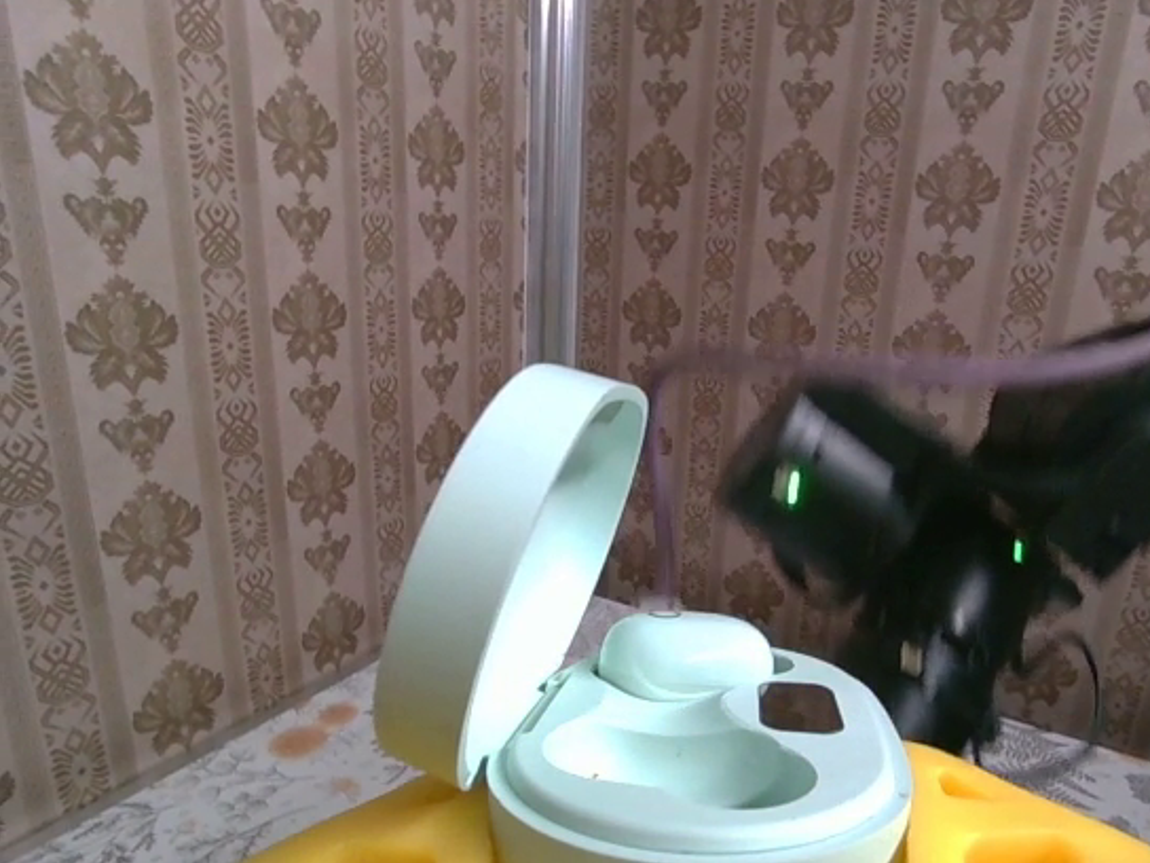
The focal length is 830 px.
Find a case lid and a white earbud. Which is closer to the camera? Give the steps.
Case lid: pixel (521, 525), depth ≈ 6.1 cm
White earbud: pixel (662, 654), depth ≈ 8.6 cm
Comparison: 6.1 < 8.6
Answer: case lid
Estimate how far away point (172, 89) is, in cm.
51.7
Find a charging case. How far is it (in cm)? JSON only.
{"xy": [700, 842], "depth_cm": 6.0}
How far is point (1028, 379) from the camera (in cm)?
29.5
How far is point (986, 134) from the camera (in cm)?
66.1
